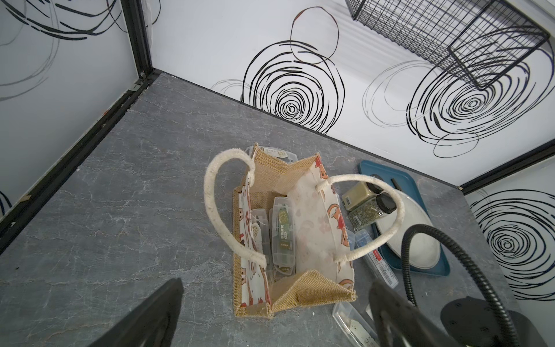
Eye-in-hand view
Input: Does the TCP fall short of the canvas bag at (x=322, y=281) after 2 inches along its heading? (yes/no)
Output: yes
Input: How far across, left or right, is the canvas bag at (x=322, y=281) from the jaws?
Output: 2.3 inches right
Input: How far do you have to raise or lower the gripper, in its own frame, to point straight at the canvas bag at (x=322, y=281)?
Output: 5.1 inches down
